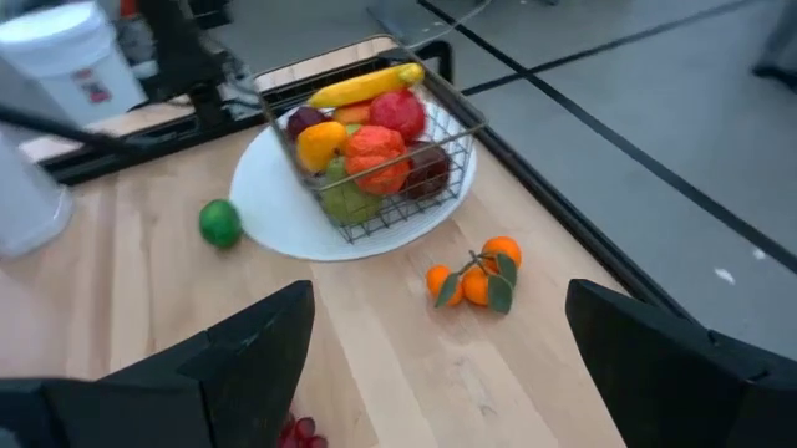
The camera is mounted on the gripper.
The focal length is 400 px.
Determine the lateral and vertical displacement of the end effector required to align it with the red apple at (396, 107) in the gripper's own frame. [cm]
Left 1.6 centimeters, then up 1.7 centimeters.

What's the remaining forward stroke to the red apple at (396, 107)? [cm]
Approx. 44.6 centimeters.

